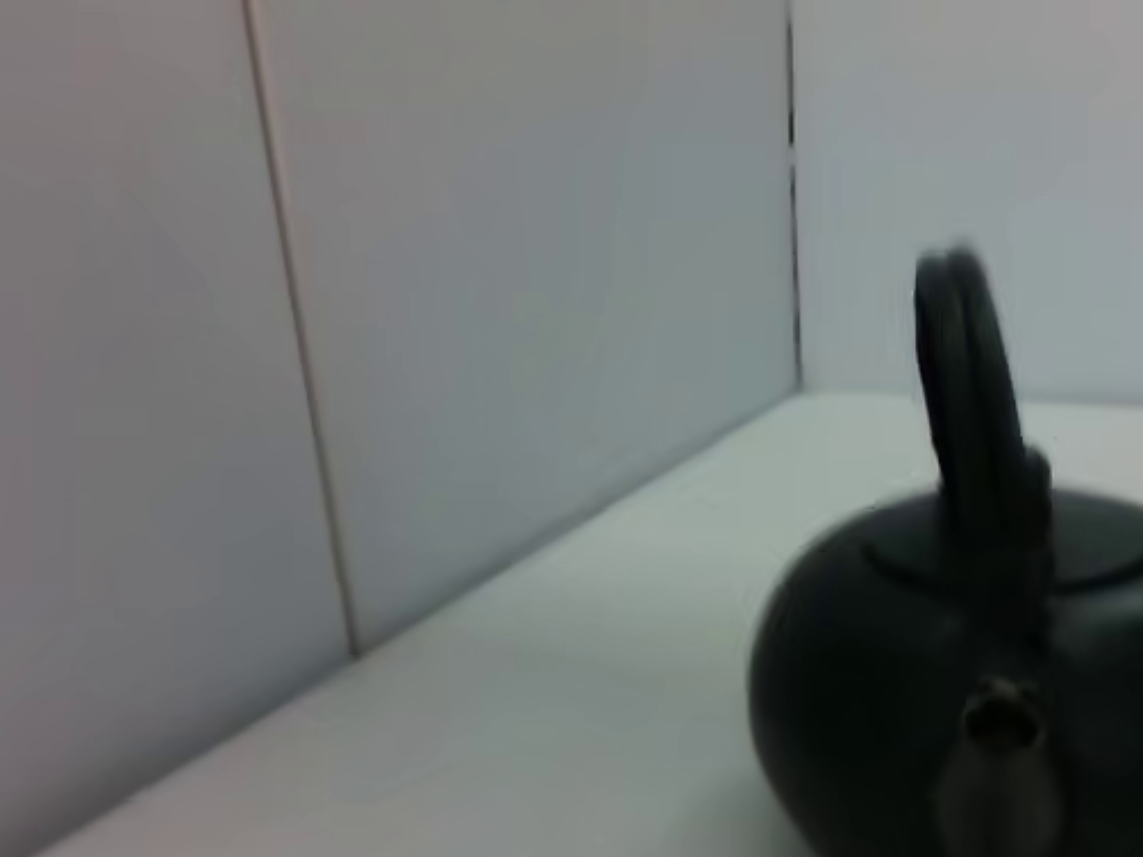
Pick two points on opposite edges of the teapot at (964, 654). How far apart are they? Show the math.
Physical size ≈ 11.8 cm
Opposite edges: (785, 807), (1139, 505)
Apparent size = √((1139 - 785)² + (807 - 505)²) = 465 px
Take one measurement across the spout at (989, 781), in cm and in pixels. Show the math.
Physical size ≈ 2.4 cm
Opposite edges: (939, 781), (1057, 781)
Apparent size = 1057 - 939 = 118 px
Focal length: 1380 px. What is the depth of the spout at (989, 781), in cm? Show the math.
Depth = focal length · physical size / apparent size = 1380 · 2.4 / 118 = 28.1 cm
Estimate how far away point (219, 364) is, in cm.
45.2
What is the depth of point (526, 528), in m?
0.612
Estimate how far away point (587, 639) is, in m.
0.523
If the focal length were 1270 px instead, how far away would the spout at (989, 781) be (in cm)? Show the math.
Depth = focal length · physical size / apparent size = 1270 · 2.4 / 118 = 25.8 cm
